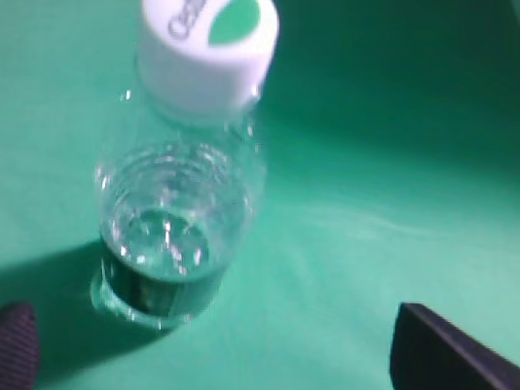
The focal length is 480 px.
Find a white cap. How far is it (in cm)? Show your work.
Pixel: (206, 46)
Endpoints: (137, 55), (272, 55)
Apparent span = 272 - 137 = 135 px
Physical span ~ 3.2 cm
Distance = focal length * physical span / apparent span = 480 * 3.2 / 135 = 11.4 cm
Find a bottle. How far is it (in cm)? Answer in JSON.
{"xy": [181, 170], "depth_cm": 14.9}
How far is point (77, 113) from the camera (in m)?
0.317
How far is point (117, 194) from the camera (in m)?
0.165
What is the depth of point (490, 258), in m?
0.314
